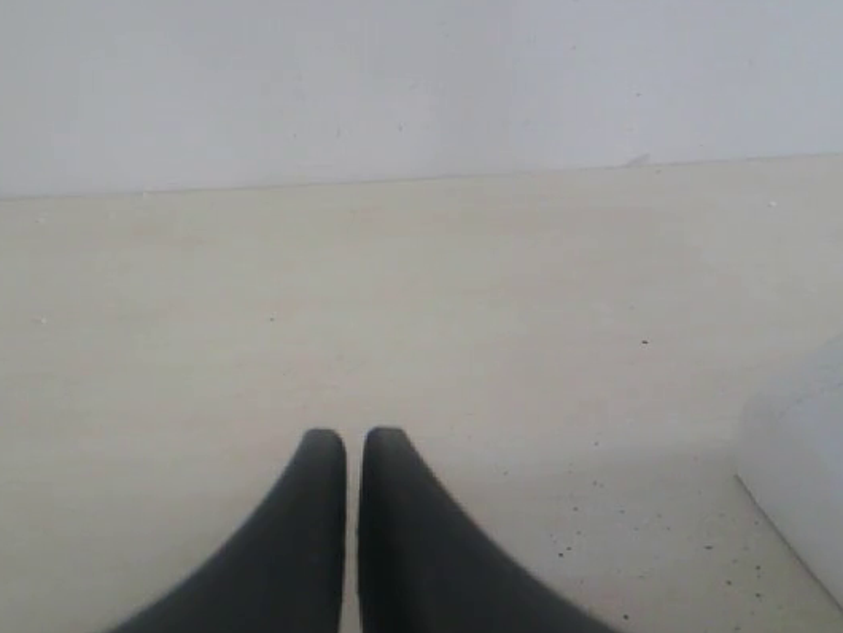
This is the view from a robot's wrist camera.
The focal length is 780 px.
Tell me whether the white block sits left of the fingers.
No
Determine the axial distance between the fingertips and the white block. Use inches. Round it.
7 inches forward.
